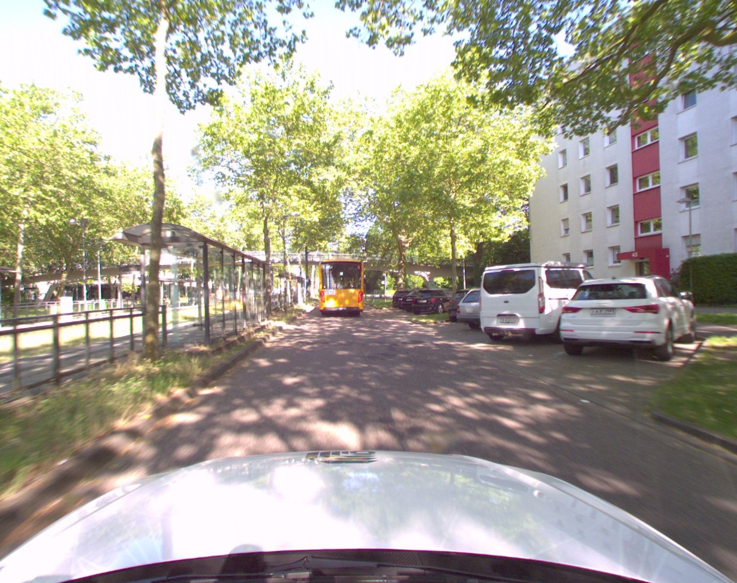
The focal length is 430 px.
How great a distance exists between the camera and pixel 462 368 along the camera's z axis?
8.50 metres

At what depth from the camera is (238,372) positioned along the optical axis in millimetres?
7879

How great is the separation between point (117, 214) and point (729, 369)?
3731 cm

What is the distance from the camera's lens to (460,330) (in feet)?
51.0

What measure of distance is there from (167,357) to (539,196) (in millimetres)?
37887

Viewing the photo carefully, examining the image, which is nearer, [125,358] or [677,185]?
[125,358]

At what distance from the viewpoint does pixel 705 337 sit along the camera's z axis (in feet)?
34.2

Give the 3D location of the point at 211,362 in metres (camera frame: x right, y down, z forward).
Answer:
(-2.97, 1.32, 7.78)

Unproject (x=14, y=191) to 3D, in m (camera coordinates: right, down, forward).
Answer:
(-15.63, -4.34, 17.59)

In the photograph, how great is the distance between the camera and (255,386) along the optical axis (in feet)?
22.3

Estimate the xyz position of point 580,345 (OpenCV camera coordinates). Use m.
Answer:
(4.39, 1.11, 9.38)

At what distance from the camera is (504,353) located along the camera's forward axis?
33.2 ft

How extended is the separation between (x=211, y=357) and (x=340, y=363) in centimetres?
264

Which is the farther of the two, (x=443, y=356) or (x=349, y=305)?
(x=349, y=305)

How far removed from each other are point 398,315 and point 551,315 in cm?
1478

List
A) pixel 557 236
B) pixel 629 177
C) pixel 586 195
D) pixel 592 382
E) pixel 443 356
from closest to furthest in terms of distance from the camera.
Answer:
pixel 592 382 < pixel 443 356 < pixel 629 177 < pixel 586 195 < pixel 557 236

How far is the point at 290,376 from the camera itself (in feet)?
25.0

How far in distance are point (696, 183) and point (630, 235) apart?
497 cm

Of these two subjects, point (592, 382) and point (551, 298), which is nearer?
point (592, 382)

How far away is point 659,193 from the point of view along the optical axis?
27.2 meters

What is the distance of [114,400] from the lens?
4.75m

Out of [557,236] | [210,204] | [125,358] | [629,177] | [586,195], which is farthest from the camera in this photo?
[210,204]

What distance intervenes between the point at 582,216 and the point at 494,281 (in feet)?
85.7
